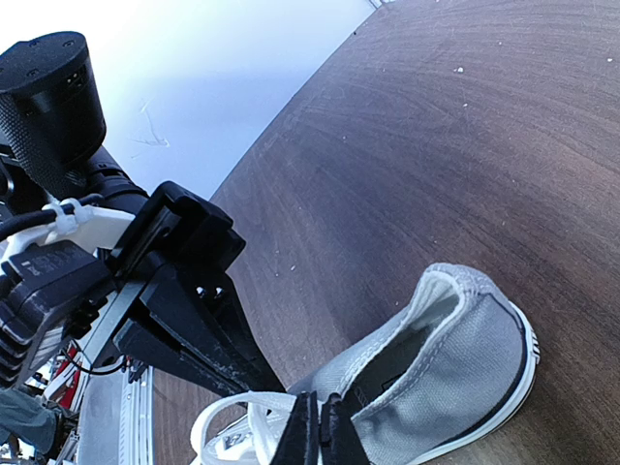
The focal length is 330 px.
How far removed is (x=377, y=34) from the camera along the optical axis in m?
0.451

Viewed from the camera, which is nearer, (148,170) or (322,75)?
(322,75)

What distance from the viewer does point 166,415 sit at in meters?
0.322

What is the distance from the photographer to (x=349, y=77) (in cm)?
43.1

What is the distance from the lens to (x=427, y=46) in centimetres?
32.0

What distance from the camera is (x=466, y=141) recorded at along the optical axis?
0.213 m

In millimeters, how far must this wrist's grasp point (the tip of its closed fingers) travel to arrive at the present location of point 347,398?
29

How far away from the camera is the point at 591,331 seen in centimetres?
10.2

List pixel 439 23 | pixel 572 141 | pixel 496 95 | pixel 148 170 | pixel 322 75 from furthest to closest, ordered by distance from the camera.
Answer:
1. pixel 148 170
2. pixel 322 75
3. pixel 439 23
4. pixel 496 95
5. pixel 572 141

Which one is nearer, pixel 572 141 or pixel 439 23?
pixel 572 141

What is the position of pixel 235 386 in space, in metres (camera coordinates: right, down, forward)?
(-0.035, 0.068, 0.131)

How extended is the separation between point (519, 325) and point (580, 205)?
8.1cm

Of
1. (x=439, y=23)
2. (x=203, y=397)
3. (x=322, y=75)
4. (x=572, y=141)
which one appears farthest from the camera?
(x=322, y=75)

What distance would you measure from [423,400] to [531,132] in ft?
0.573

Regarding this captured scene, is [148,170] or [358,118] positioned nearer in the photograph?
[358,118]

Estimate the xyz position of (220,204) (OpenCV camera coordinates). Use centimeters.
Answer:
(-16.0, -4.3, 54.1)

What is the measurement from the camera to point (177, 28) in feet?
1.608

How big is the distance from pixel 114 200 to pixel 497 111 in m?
0.254

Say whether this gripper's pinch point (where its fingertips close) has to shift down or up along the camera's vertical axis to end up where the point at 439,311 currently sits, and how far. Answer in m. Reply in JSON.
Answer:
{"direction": "up", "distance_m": 0.028}

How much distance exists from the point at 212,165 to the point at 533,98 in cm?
56.6

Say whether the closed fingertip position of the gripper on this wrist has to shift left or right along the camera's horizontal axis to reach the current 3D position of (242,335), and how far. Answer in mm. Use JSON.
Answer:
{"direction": "left", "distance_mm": 38}

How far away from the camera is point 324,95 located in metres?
0.463

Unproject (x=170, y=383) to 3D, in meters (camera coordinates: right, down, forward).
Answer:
(-0.178, 0.189, 0.351)

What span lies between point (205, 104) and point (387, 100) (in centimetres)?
38.9

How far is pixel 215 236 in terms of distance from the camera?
169mm

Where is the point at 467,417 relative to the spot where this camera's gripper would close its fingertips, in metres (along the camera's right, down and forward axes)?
(0.052, 0.011, 0.002)

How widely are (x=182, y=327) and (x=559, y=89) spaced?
265 millimetres
